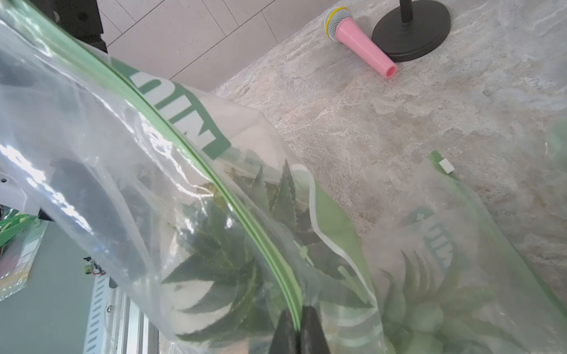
**What's the camera's distance to pixel <82, 271>? Round it.**
about 54 cm

**I need to know if the pink toy microphone at <359, 40> is closer than 18 cm to the camera. (yes/no)**
no

**is the black stand at <411, 31> further away than 100 cm from cam
(yes/no)**
no

**Give me the direct distance from the black stand at <411, 31> to the pink toy microphone at <359, 40>. Round it.**
about 8 cm

**Give me the range from the camera to pixel <247, 7>. Round it.**
about 60 cm

**Depth-wise, pixel <321, 124> or pixel <39, 273>: which comes first?**
pixel <321, 124>

